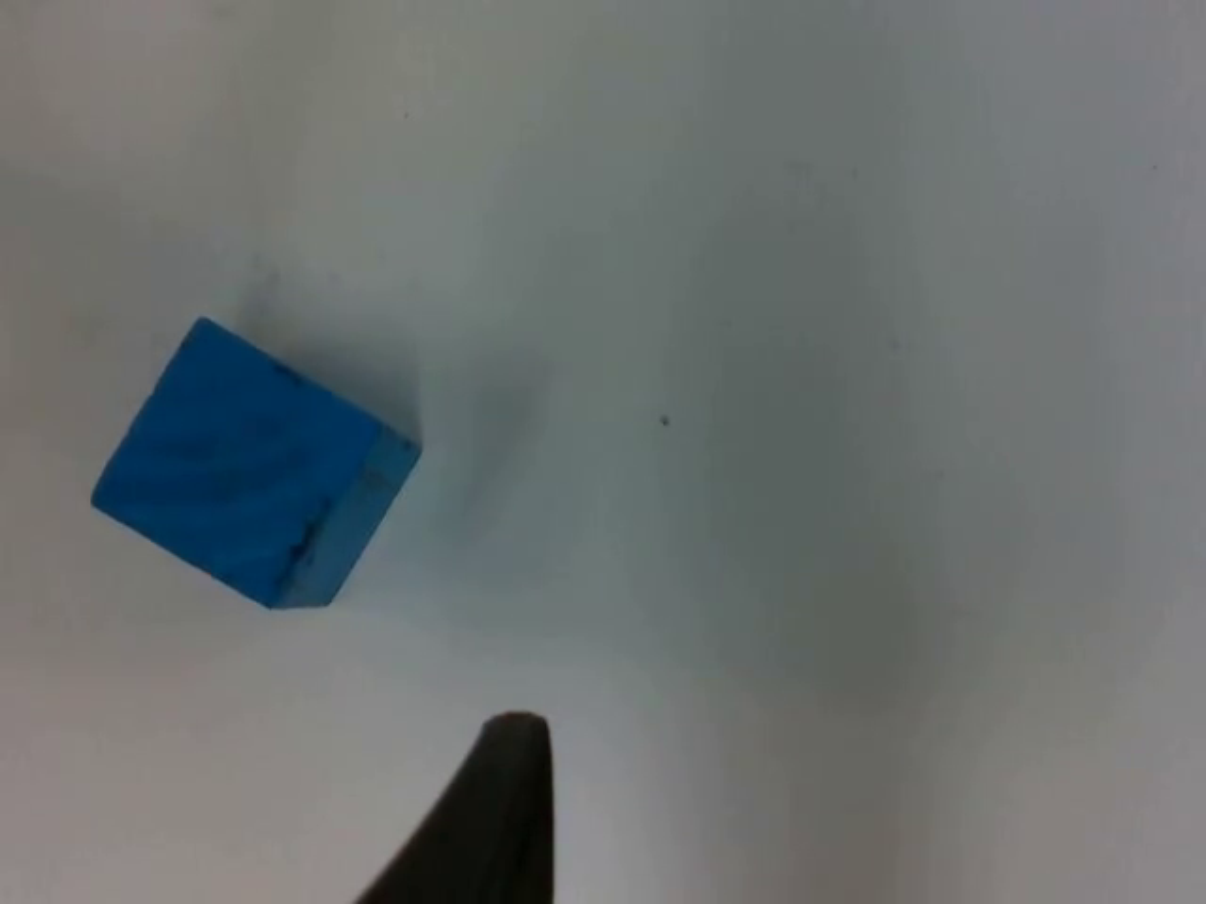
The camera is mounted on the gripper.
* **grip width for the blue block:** 0.065 m
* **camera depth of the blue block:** 0.259 m
